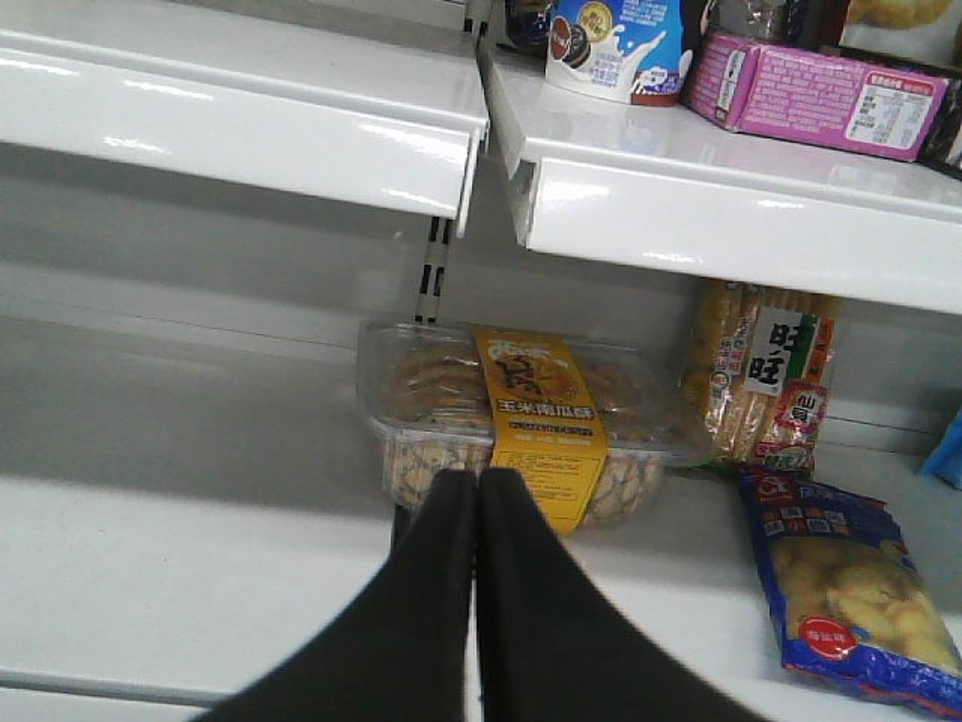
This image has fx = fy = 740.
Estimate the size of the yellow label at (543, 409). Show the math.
Physical size ≈ 15.3 cm
Endpoints: (533, 334), (560, 531)
Size in the image = √((560 - 533)² + (531 - 334)²) = 199 px
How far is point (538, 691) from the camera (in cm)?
6.2
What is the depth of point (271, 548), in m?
0.466
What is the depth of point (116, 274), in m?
0.628
